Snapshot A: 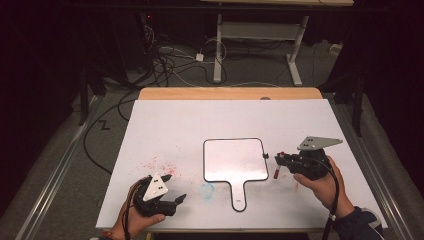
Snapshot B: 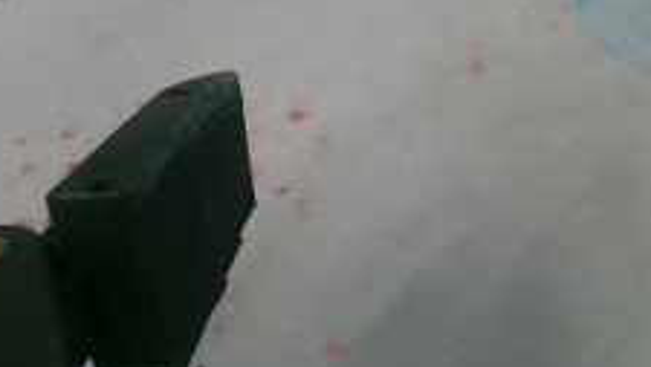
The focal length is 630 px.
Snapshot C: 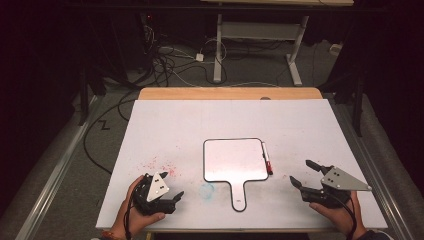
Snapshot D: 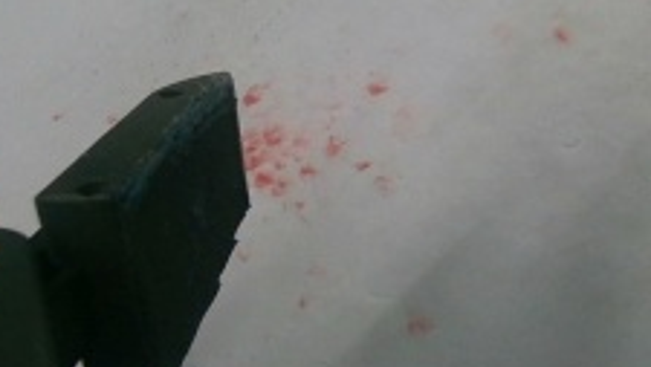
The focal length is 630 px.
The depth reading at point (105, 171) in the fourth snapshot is 3 inches.
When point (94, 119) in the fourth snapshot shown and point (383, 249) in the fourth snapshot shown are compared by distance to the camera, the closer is point (383, 249) in the fourth snapshot shown.
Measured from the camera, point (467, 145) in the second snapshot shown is 6 inches away.
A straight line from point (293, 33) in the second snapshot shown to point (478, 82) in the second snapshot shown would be 2 inches long.
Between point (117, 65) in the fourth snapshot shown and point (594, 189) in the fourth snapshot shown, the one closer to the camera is point (594, 189) in the fourth snapshot shown.
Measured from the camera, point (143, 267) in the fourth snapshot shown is 3 inches away.
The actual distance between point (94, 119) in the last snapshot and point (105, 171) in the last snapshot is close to 4 inches.
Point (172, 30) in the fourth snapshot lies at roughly 7 inches from the camera.
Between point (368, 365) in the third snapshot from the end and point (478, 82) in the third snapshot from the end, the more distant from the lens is point (478, 82) in the third snapshot from the end.
